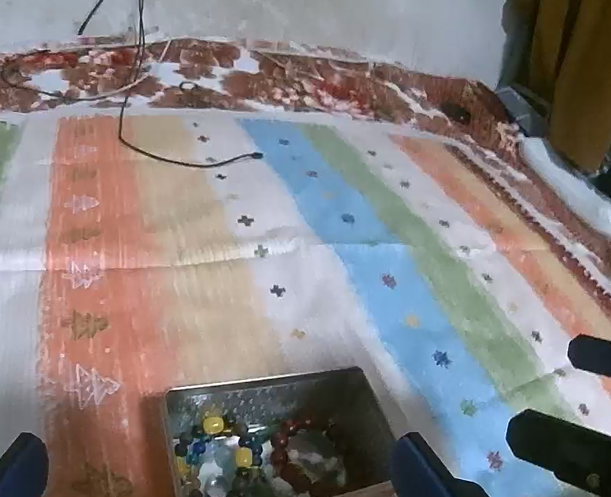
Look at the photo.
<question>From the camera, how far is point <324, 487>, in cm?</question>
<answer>26.6 cm.</answer>
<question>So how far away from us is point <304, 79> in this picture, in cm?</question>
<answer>99.8 cm.</answer>
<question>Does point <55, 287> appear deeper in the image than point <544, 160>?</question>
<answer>No.</answer>
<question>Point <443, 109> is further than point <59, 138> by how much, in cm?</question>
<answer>58.2 cm.</answer>
